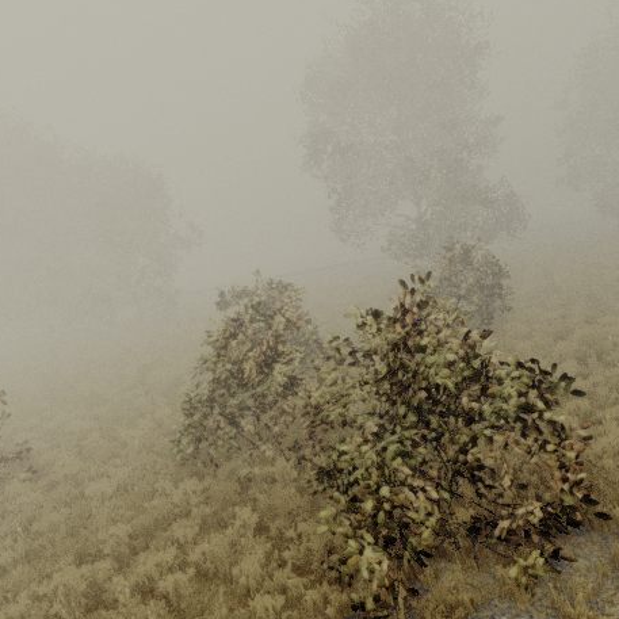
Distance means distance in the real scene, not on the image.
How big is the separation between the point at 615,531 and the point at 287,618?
14.7 feet

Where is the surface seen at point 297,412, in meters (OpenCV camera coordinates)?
(-0.24, 2.00, 8.79)

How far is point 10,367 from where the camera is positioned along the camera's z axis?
23645 mm

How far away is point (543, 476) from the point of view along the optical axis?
731 cm

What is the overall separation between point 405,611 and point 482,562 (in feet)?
4.14

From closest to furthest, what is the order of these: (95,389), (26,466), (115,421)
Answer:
1. (26,466)
2. (115,421)
3. (95,389)

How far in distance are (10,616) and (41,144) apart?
106 ft

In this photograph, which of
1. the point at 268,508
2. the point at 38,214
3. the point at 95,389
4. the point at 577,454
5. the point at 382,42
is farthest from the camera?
the point at 38,214

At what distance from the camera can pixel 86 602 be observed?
6453 mm

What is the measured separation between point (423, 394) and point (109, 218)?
2827cm

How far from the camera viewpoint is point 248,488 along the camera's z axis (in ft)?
29.5

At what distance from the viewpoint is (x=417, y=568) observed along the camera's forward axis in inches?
237

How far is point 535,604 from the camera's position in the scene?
17.2ft

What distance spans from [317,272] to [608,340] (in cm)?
3429

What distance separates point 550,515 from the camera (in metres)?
5.11

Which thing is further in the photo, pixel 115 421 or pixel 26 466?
pixel 115 421

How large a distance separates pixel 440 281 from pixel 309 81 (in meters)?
19.6

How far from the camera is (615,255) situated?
78.8 feet

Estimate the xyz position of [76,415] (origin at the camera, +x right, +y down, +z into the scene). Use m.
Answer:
(-7.51, 3.33, 14.43)

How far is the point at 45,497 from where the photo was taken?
9.31m

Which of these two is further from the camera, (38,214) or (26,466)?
(38,214)

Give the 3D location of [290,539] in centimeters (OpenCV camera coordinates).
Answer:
(-30, 368, 734)

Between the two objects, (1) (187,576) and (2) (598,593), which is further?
(1) (187,576)
